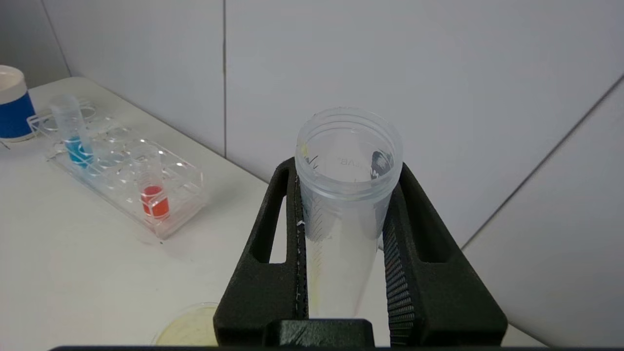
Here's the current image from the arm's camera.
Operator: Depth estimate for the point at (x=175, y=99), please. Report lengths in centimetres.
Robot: 53.8
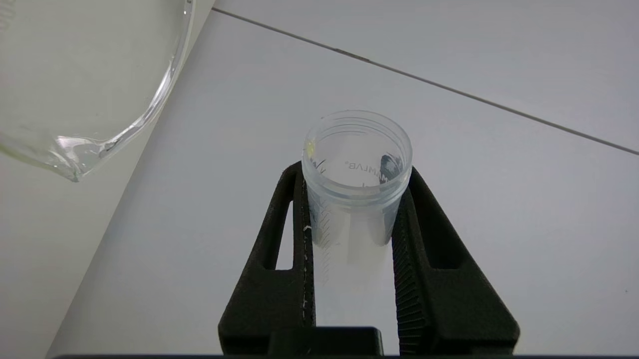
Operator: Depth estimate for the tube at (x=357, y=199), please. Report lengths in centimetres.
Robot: 12.8
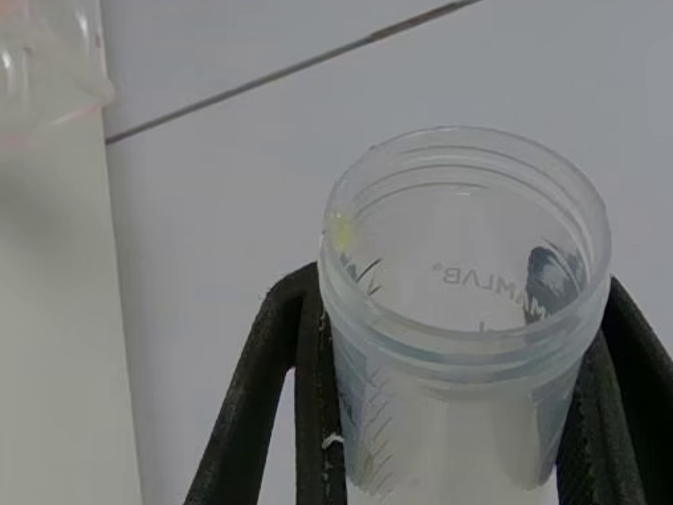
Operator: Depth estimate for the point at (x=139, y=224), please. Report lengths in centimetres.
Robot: 45.7
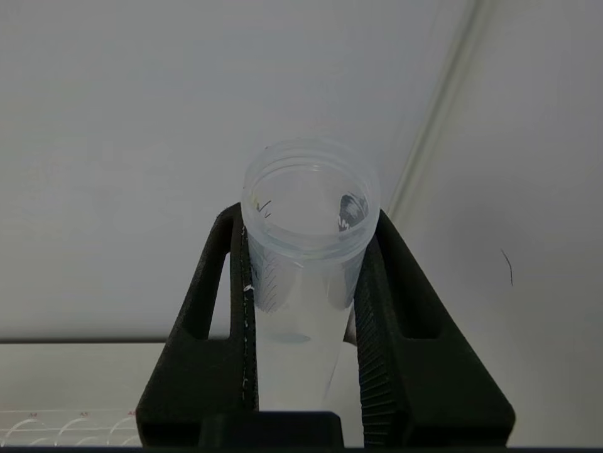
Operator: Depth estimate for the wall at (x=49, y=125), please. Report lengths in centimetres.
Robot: 25.3
